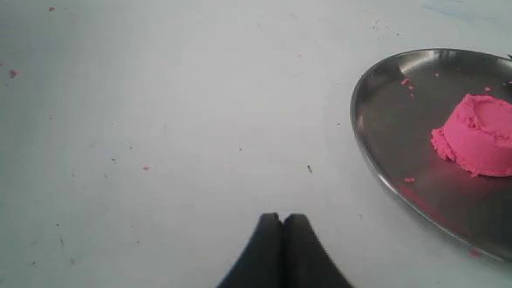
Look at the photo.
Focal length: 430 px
Question: How far must the jaws travel forward to reach the level of the pink dough (centimeters)?
Answer: approx. 19.1 cm

Question: Is the robot's tool lined up with the plate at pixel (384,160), allowing 5 cm of error?
Answer: no

Question: sideways move needed to align with the pink dough (centimeters)?
Answer: 14.8 cm to the right

Question: Looking down the gripper's axis, how far ahead of the tips is the plate (centimeters)?
Answer: approx. 19.6 cm

